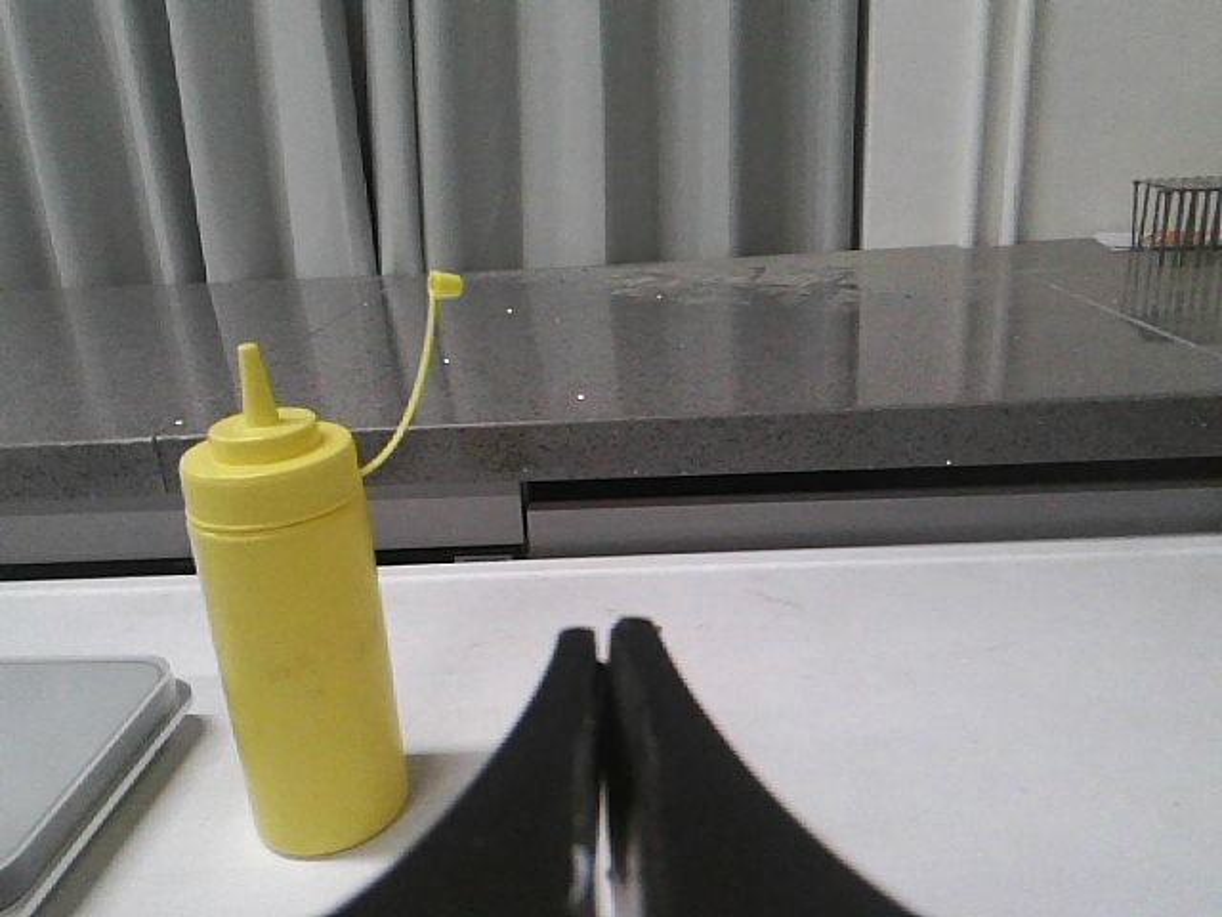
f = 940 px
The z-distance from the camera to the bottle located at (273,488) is 32.6 centimeters.
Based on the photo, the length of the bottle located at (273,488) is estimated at 20.2 centimeters.
